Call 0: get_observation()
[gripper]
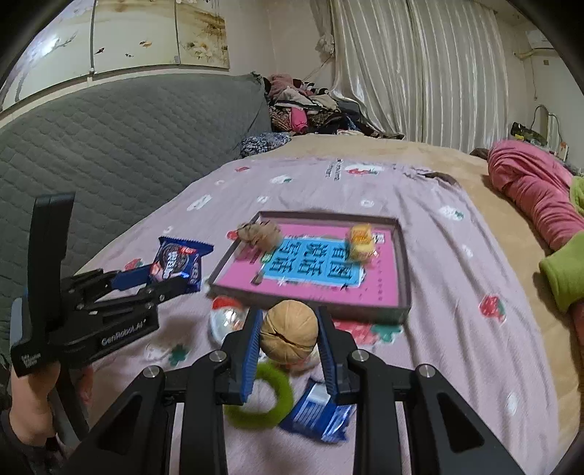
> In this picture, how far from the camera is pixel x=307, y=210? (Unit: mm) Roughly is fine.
510 millimetres.
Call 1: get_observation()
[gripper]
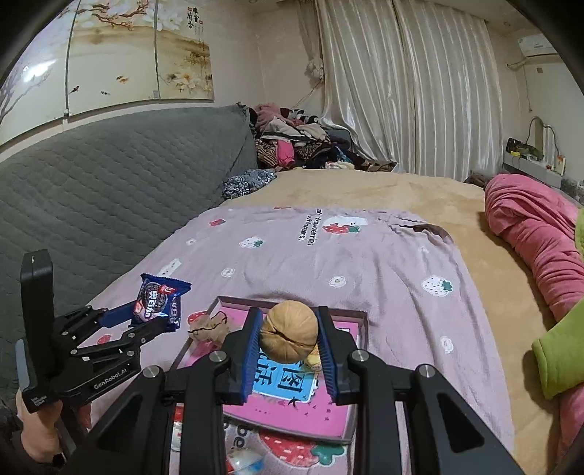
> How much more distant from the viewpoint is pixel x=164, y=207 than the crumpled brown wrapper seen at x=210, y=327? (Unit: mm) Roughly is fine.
482 millimetres.
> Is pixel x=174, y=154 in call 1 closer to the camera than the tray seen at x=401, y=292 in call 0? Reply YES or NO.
NO.
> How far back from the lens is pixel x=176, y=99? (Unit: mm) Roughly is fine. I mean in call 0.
745 millimetres.
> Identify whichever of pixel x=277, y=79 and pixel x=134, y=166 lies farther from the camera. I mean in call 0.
Pixel x=277, y=79.
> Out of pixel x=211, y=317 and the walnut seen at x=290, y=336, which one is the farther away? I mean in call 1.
Pixel x=211, y=317.
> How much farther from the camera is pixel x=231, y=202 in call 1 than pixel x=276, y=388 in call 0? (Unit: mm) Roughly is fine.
903 millimetres.
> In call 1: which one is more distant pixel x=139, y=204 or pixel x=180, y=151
Pixel x=180, y=151.
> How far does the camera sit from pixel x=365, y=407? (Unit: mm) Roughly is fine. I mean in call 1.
49 millimetres.
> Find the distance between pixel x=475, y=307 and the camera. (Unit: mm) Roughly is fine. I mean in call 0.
249 millimetres.
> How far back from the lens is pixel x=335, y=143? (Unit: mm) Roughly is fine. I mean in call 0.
1191 millimetres.
